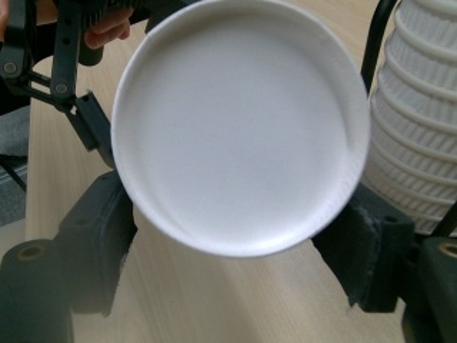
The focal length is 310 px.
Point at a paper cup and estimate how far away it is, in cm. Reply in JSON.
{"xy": [240, 127], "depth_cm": 7.6}
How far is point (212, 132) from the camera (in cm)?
7.6
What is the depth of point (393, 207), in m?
0.074
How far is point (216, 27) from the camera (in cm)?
7.1
